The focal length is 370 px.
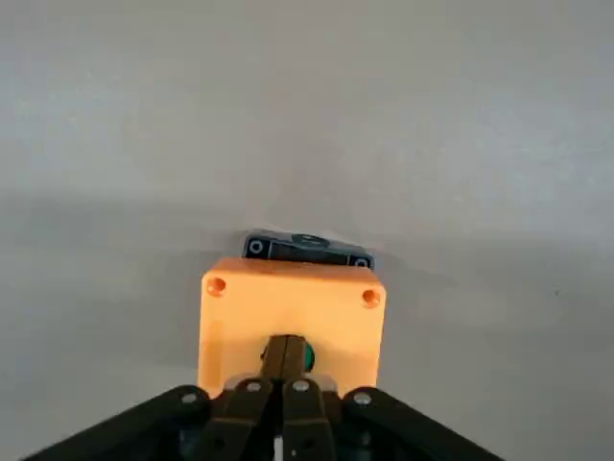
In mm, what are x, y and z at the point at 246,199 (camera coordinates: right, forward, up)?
(-38, 227, 22)

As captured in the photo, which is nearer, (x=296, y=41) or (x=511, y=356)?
(x=296, y=41)

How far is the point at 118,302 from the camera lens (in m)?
0.233

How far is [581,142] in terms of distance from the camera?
0.745 feet

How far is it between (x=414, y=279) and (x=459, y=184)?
0.211ft

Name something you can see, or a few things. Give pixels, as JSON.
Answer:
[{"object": "green button", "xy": [307, 356]}]

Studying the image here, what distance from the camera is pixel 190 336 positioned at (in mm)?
237

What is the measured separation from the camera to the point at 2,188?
22.3 centimetres

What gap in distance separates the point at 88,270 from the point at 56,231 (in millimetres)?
30

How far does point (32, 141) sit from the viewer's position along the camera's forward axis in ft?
0.721

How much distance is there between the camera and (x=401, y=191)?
22.8 cm

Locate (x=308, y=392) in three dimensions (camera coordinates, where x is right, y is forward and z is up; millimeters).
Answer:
(0, 106, -44)

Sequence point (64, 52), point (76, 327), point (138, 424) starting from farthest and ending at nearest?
1. point (76, 327)
2. point (64, 52)
3. point (138, 424)

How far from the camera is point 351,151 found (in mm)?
225

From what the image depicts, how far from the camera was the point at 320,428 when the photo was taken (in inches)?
3.28

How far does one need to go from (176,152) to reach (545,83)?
22.6 centimetres

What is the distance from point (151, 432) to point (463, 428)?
9.01 inches

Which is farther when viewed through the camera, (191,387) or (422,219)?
(422,219)
